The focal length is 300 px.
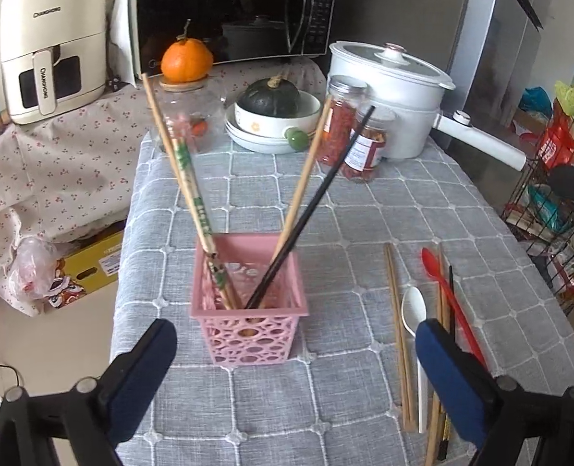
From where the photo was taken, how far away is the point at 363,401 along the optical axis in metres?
0.226

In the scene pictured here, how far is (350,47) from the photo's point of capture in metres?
0.463

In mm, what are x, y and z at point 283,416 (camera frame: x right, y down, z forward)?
(-4, 154, 214)

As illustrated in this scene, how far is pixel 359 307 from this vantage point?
0.978ft

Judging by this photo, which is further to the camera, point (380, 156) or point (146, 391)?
point (380, 156)

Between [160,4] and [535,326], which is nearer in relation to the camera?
[535,326]

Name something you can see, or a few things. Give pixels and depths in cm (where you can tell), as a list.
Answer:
- pink lattice basket [250, 322]: 19.1 cm
- single black chopstick [311, 208]
- grey quilted tablecloth [356, 207]: 41.0 cm

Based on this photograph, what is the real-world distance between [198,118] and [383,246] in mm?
365

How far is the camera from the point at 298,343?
10.40 inches

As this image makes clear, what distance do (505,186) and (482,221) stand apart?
1.027 m

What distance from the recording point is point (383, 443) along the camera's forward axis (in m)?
0.196

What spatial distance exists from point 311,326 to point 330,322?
2.0cm

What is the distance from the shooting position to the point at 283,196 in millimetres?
409

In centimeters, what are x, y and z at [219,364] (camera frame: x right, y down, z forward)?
(-6.1, 11.7, 23.9)

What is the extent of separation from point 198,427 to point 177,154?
0.213m

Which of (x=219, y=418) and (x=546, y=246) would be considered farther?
(x=546, y=246)

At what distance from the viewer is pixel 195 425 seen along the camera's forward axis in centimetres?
19.9

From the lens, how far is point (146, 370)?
0.079m
